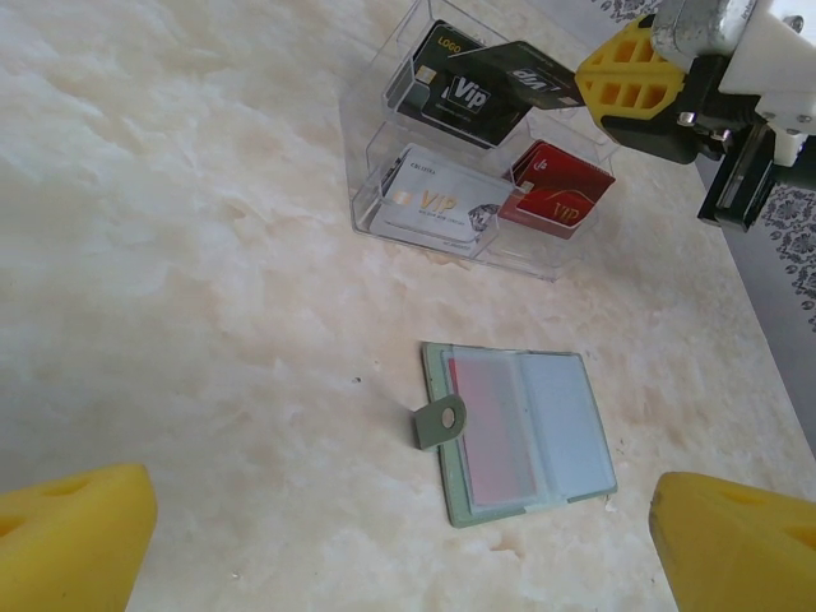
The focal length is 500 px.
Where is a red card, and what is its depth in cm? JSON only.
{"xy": [491, 427], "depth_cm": 30.3}
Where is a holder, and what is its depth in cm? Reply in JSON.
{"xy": [568, 422], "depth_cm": 34.6}
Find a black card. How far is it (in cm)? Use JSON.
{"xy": [517, 70], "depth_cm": 27.6}
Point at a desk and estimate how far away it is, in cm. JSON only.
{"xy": [193, 255], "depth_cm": 24.0}
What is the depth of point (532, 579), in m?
0.29
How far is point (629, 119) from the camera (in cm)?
22.4
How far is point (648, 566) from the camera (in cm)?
35.0
